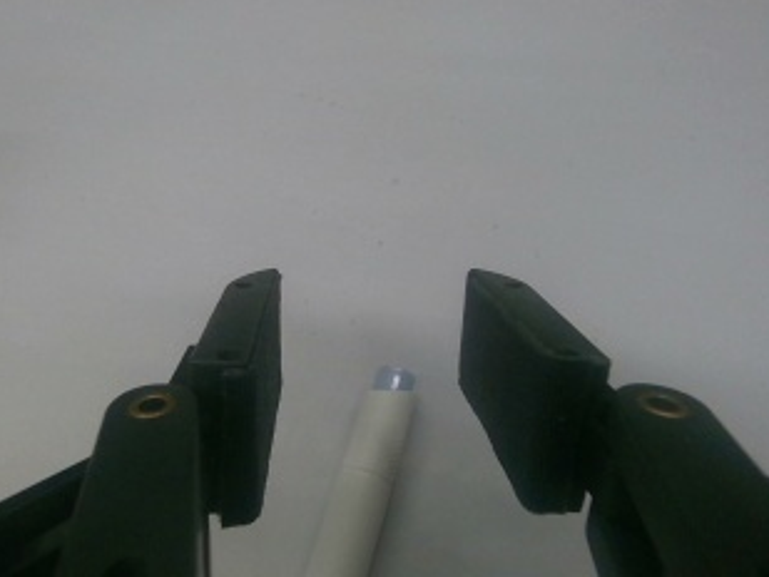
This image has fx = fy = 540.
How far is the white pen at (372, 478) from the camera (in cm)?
12.5
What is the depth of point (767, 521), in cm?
5.0
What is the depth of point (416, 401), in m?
0.143
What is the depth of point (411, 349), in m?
0.152
